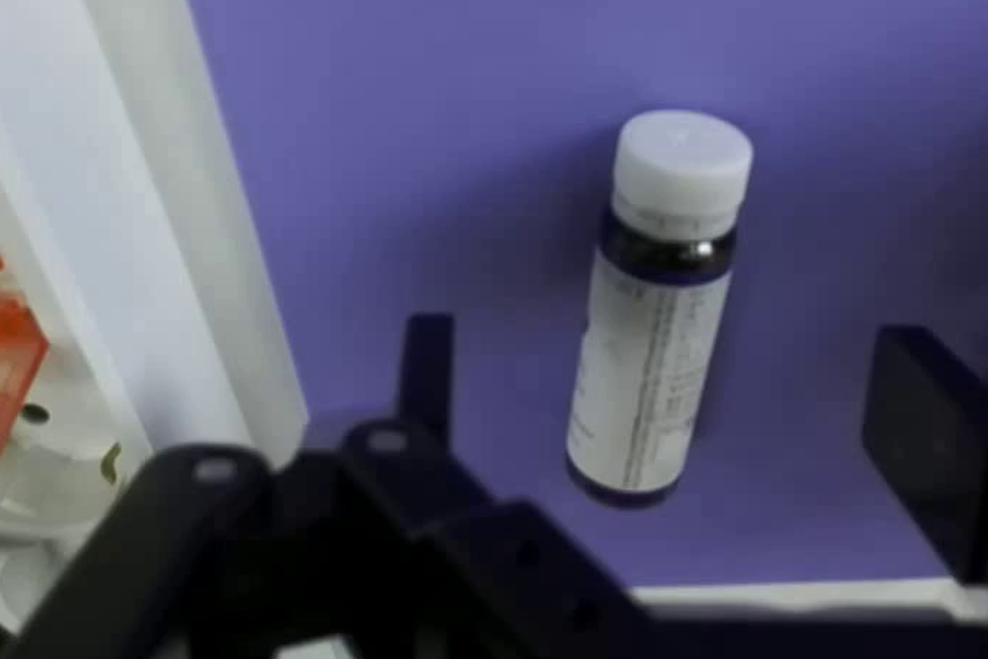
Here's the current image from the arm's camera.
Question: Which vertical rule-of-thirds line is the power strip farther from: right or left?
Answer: right

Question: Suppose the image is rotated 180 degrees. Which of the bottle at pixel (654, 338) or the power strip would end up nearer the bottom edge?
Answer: the power strip

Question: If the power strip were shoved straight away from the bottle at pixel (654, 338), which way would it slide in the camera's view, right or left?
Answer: left

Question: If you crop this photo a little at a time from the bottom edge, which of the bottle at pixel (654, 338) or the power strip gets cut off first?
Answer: the bottle

